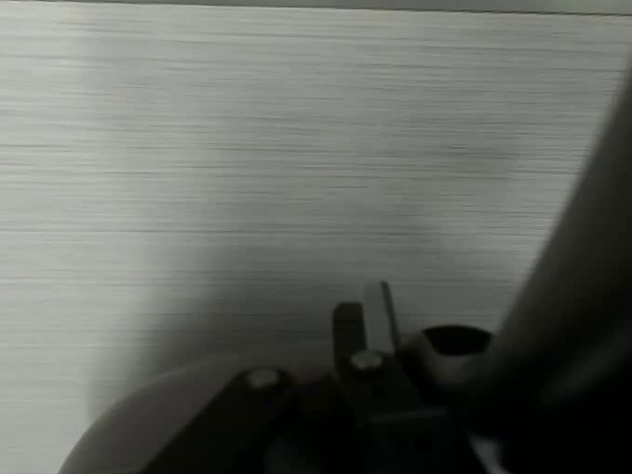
What's the distance to the surface at (491,129) from the camera position?
The distance from the camera to the surface at (491,129) is 319mm.

Not the pixel distance, the real one: how far is the surface at (491,129) from the surface at (20,244)?
From the surface at (491,129) to the surface at (20,244) it is 238mm.

I want to know how far the surface at (507,43) is from the camera.
From the look of it, the surface at (507,43) is 299mm from the camera.

If I'm looking through this camera, how far away is the surface at (20,244)?
Relative to the camera, the surface at (20,244) sits at a depth of 346mm.

Work out how far the surface at (35,233) is from the camera's viewpoint.
The surface at (35,233) appears at a camera distance of 343mm.

how much behind the surface at (572,332) is the surface at (6,451)
Taking the surface at (572,332) as the reference, the surface at (6,451) is farther away by 343mm.

depth of the surface at (81,412)
The surface at (81,412) has a depth from the camera of 402mm.

